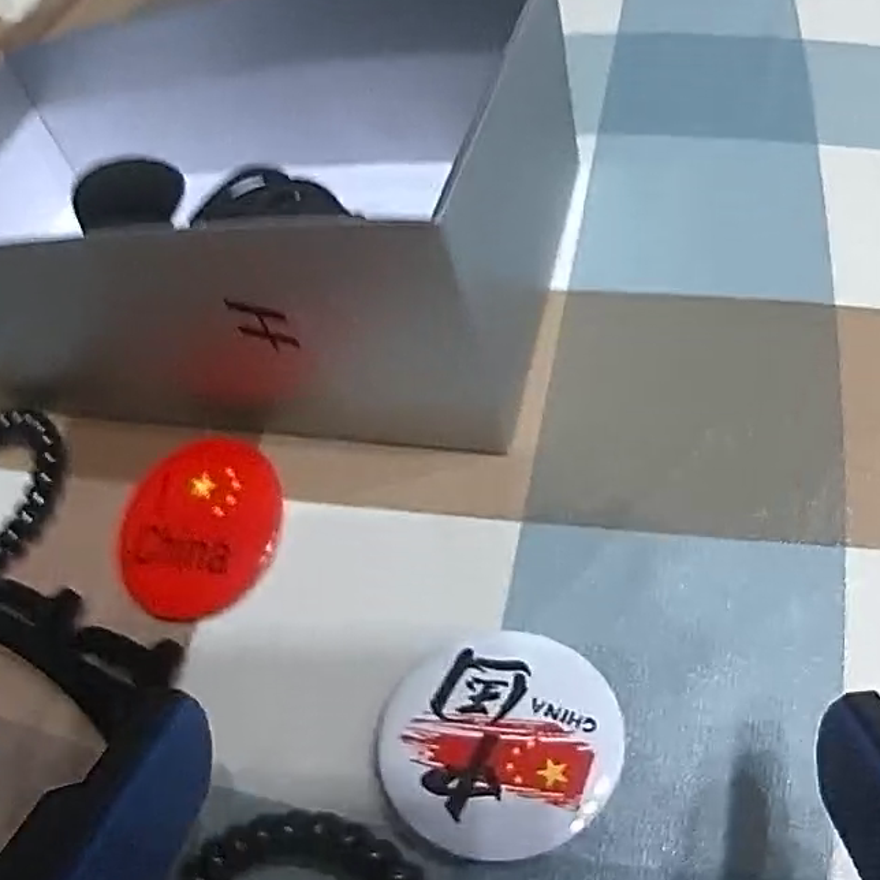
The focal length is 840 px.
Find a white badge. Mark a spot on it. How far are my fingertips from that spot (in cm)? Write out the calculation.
Where the fingertips would meet: at (528, 699), depth ≈ 12.9 cm
White badge: at (499, 748), depth ≈ 13.7 cm
Ahead = object depth - fingertip depth = 13.7 - 12.9 = 0.8 cm
Right of the fingertips ≈ -0.5 cm
Down from the fingertips ≈ 1.1 cm
Total distance = √(ahead² + right² + down²) = √(0.8² + (-0.5)² + 1.1²) = 1.4 cm
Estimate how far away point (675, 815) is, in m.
0.133
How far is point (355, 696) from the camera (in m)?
0.153
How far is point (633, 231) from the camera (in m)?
0.207
